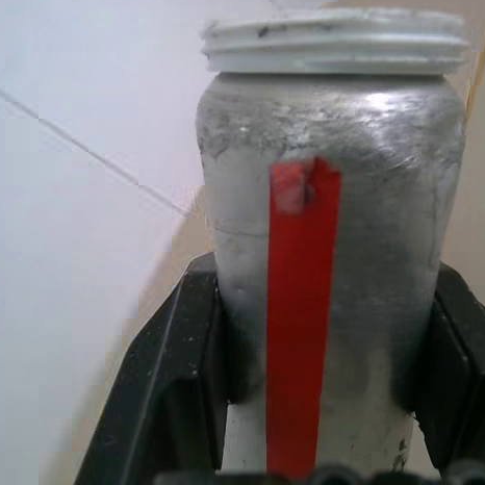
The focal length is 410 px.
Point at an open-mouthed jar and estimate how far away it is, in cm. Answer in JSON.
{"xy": [328, 214], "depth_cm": 5.8}
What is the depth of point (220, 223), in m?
0.066
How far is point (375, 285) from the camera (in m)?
0.061
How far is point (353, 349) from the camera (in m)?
0.065
